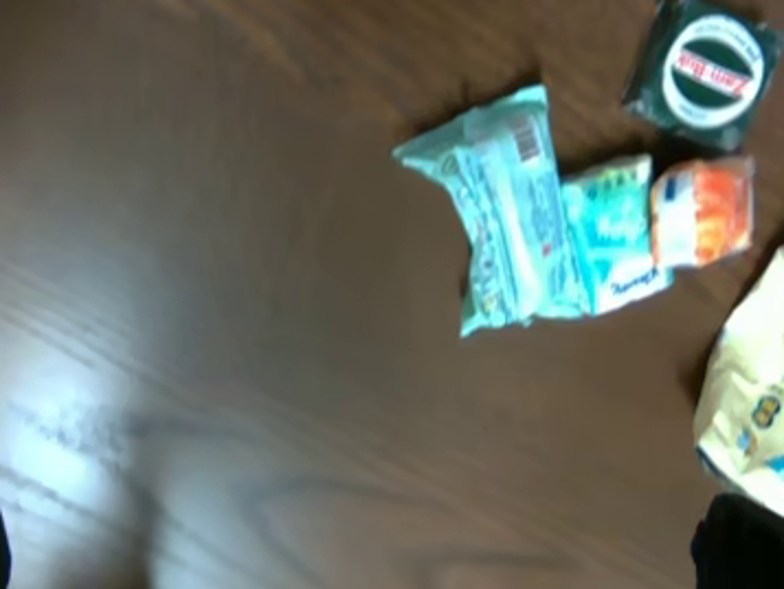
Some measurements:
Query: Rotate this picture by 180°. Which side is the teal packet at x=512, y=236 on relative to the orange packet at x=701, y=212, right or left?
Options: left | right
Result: right
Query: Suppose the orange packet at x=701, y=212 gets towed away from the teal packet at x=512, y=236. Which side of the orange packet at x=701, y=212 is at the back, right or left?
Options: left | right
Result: left
